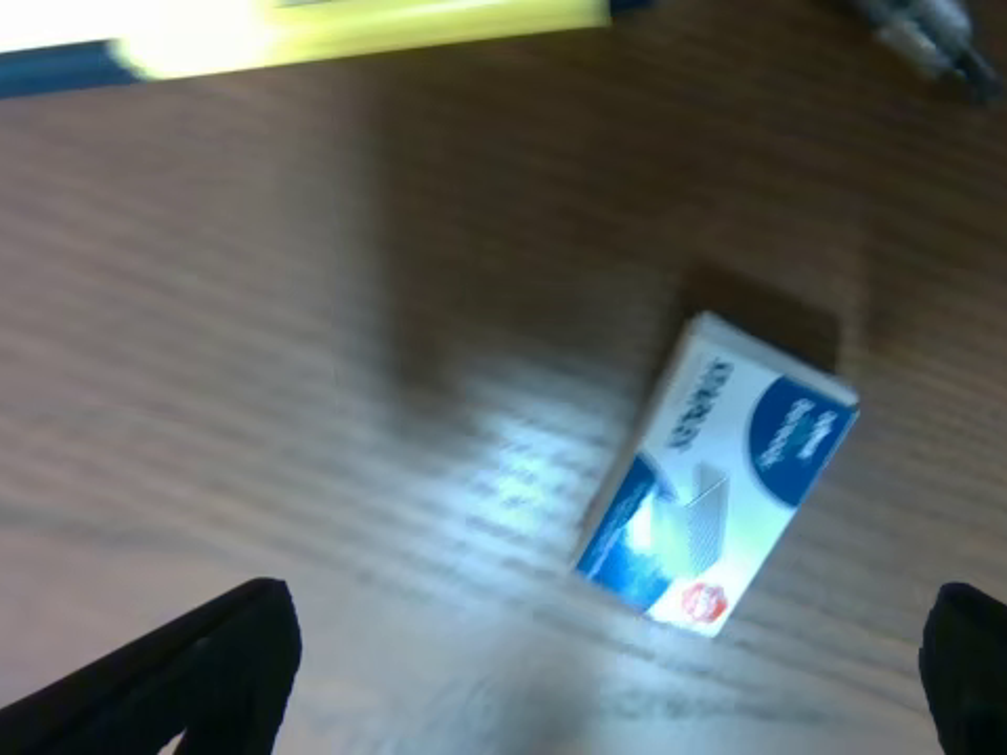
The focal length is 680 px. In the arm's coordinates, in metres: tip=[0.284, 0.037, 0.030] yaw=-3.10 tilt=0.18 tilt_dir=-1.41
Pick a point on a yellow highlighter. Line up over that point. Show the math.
Yellow highlighter: pixel (15, 49)
Going straight down, the gripper lands at: (603, 526)
Gap right in the image ≈ -0.090 m
Gap up in the image ≈ 0.078 m
Image right, in the arm's axes = (cos(yaw), sin(yaw)) = (cos(-3.10), sin(-3.10)) = (-0.999, -0.042)
Image up, in the arm's axes = (-sin(yaw), cos(yaw)) = (0.042, -0.999)
Move = gap right × image right + gap up × image up = -0.090 × (-0.999, -0.042) + 0.078 × (0.042, -0.999) = (0.093, -0.074) m
New position = tip + move = (0.284, 0.037) + (0.093, -0.074) = (0.377, -0.037) m
Distance to move = √(0.093² + (-0.074)²) = 0.119 m
Lined up to begin with (within 0.02 m)? 0.119 ≥ 0.02, so no
